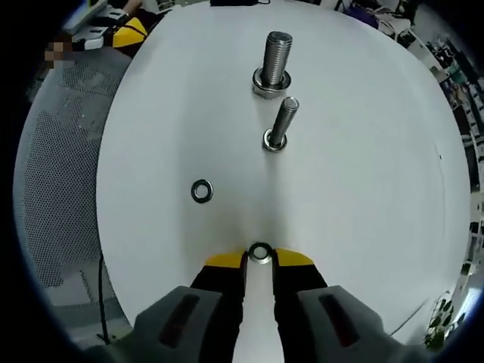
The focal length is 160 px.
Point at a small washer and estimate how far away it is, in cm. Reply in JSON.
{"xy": [200, 200], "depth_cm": 12.6}
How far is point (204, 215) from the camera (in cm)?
12.5
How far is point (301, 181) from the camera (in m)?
0.130
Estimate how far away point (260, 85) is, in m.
0.127
